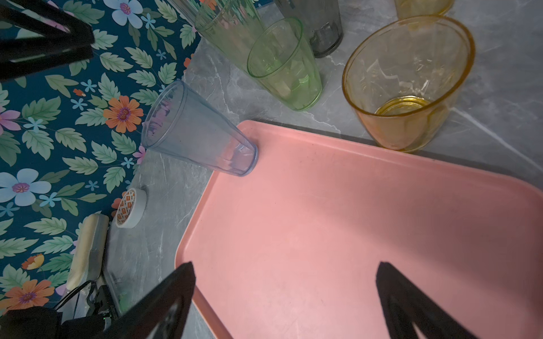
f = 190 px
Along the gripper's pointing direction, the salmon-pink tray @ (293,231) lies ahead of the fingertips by 0.115 meters.
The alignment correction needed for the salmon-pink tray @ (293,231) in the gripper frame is 0.015 meters to the right and 0.090 meters down.
